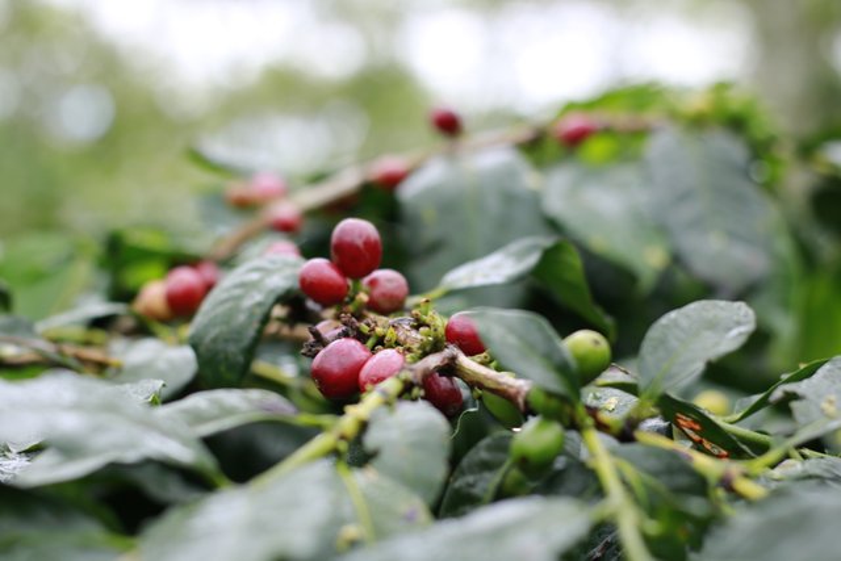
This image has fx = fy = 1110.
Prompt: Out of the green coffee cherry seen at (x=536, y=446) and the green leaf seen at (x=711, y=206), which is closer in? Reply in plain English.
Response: The green coffee cherry.

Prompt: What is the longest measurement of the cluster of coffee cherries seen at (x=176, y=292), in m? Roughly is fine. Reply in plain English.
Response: Somewhere around 0.03 m.

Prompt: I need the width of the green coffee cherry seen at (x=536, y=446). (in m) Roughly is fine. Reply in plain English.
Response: 0.01 m wide.

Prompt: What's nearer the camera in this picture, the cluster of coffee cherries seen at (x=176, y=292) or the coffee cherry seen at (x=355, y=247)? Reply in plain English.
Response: I'd say the coffee cherry.

